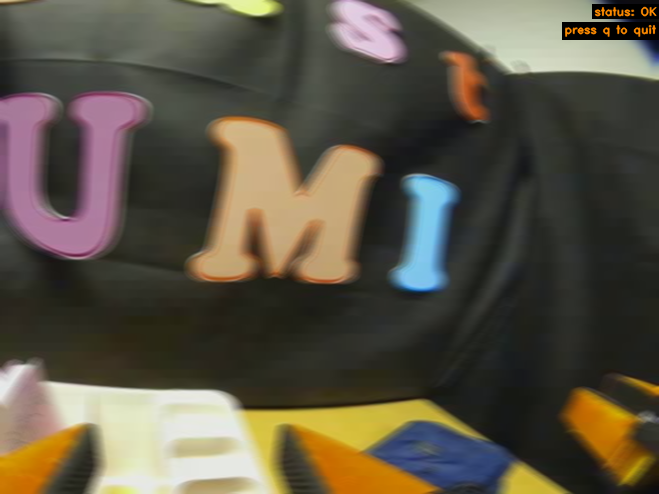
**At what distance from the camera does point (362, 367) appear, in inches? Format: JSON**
{"result_in": 31.3}

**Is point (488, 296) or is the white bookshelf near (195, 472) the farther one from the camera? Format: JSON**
{"result": "point (488, 296)"}

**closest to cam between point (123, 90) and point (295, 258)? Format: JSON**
{"result": "point (123, 90)"}

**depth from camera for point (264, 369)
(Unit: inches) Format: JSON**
{"result_in": 26.9}

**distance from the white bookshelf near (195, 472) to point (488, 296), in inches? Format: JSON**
{"result_in": 35.5}

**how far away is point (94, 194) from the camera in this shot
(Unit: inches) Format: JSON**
{"result_in": 17.8}

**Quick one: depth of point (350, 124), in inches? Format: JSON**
{"result_in": 25.6}

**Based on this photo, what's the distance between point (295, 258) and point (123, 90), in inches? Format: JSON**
{"result_in": 17.8}

